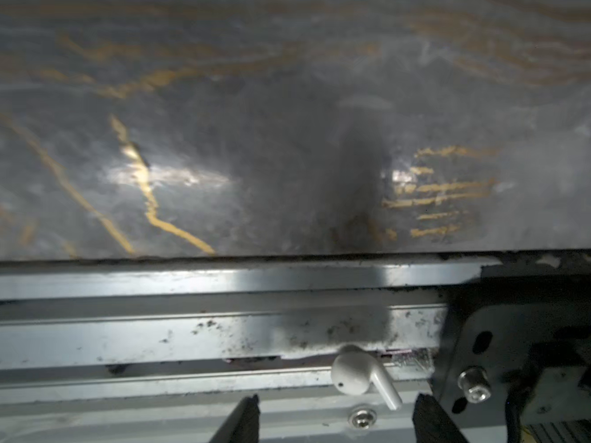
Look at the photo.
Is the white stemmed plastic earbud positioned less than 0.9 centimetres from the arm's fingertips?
no
